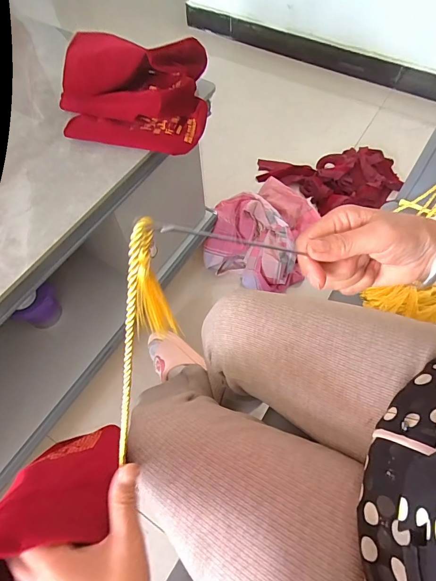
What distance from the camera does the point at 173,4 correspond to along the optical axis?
4.116 feet

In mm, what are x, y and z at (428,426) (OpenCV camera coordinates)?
(181, 116, 302)

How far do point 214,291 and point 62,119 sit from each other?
0.650m

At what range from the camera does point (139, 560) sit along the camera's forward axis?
0.240 meters

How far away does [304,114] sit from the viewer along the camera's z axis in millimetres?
1298

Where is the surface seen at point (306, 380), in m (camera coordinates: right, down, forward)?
(0.100, 0.103, 0.401)

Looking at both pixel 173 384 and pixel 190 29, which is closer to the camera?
pixel 173 384

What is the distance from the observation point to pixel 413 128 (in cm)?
112.4

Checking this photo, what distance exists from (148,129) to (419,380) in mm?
494

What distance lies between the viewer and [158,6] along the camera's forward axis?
50.77 inches

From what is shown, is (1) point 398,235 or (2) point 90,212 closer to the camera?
(1) point 398,235

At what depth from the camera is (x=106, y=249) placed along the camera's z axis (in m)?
0.812

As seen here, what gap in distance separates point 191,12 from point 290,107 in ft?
1.568

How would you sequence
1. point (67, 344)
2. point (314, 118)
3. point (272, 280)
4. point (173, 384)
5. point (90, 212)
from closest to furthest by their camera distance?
1. point (90, 212)
2. point (173, 384)
3. point (67, 344)
4. point (272, 280)
5. point (314, 118)

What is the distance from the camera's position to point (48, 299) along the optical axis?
0.712 meters

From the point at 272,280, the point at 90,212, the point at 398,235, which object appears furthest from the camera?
the point at 272,280

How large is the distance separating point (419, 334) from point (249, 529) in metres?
0.280

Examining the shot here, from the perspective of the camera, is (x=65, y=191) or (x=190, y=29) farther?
(x=190, y=29)

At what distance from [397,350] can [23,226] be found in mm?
499

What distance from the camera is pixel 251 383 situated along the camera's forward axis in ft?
1.448

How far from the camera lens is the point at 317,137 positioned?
125.7 cm

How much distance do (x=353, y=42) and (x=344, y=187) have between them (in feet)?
1.646

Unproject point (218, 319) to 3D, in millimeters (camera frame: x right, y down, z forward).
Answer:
(1, 37, 452)
